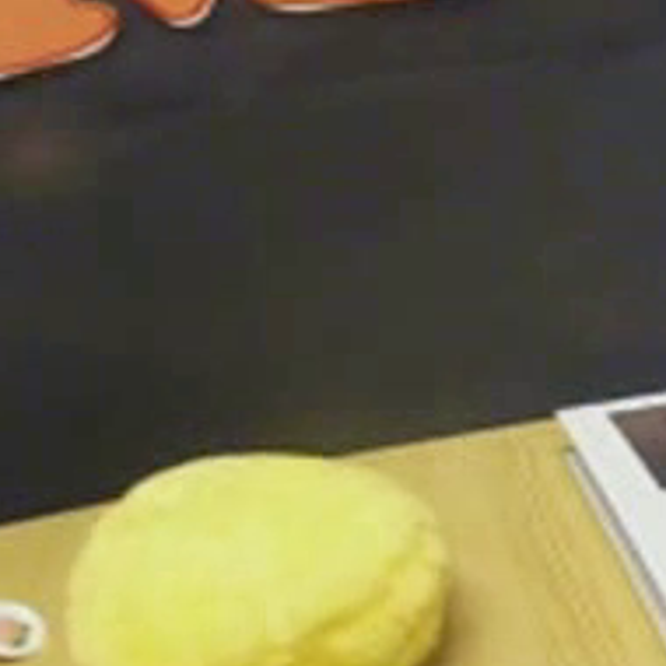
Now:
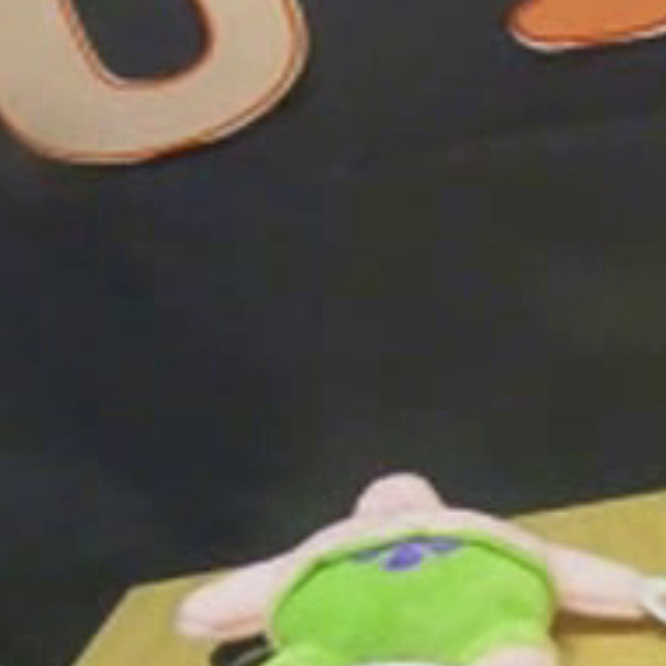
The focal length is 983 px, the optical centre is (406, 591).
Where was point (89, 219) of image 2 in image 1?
out of view
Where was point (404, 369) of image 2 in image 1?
out of view
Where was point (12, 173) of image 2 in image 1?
out of view
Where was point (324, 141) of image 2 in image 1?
out of view
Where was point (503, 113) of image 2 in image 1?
out of view
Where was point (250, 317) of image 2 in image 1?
out of view
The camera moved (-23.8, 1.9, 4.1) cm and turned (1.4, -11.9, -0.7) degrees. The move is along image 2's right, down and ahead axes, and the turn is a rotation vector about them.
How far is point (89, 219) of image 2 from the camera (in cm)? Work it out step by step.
Match in image 1: out of view, so can't triangulate
Estimated depth ≈ 61.8 cm
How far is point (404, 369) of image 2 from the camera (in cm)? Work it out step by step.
Match in image 1: out of view, so can't triangulate
Estimated depth ≈ 64.9 cm
